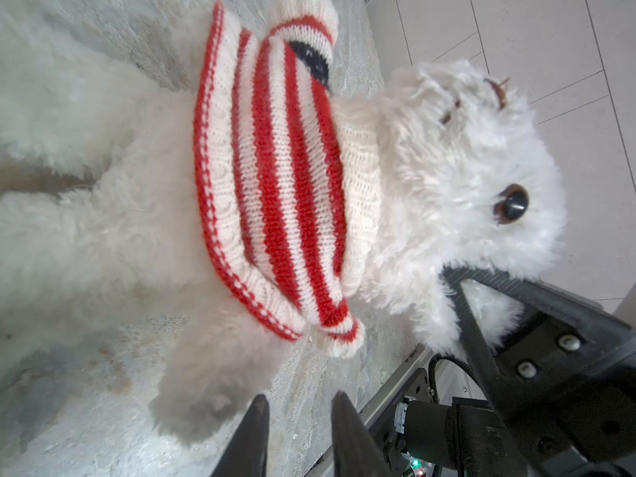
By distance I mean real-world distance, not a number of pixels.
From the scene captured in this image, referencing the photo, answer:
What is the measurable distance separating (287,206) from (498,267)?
0.11 m

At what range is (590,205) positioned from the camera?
1.590 feet

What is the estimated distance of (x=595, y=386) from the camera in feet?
0.41

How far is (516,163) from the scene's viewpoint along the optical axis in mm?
112

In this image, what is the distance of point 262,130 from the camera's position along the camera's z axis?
0.10m

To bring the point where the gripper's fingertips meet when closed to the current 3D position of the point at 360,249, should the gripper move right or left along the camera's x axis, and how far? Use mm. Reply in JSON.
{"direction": "right", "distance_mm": 24}

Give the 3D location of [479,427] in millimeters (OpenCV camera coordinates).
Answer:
(169, 187, 282)

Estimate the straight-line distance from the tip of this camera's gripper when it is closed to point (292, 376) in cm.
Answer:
16.8

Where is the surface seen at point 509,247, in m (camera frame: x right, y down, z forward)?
(0.085, 0.004, 0.126)

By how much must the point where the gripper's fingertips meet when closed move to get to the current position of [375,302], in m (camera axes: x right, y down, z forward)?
(0.036, -0.025, 0.046)

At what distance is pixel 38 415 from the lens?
0.388 ft

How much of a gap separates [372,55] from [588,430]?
64.0 centimetres

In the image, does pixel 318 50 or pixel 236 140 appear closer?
pixel 236 140

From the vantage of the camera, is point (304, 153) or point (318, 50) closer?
point (304, 153)

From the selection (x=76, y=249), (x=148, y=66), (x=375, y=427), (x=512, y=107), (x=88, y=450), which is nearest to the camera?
(x=76, y=249)

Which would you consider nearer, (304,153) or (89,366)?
(304,153)

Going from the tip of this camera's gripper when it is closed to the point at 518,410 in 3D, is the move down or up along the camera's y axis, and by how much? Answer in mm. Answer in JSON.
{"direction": "down", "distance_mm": 24}

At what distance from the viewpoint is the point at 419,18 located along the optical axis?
61.3cm

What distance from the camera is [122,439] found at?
0.14 m

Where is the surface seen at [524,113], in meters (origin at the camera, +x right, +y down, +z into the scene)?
(0.077, -0.043, 0.109)

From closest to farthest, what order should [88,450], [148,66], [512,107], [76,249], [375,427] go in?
[76,249] → [512,107] → [88,450] → [148,66] → [375,427]

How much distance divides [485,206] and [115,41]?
0.26 m

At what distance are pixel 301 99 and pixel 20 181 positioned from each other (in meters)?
0.15

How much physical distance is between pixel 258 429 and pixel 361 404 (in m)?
0.29

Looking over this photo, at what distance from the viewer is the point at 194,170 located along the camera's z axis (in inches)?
3.44

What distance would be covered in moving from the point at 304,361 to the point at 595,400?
0.653ft

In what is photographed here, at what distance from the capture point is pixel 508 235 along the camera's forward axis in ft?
0.40
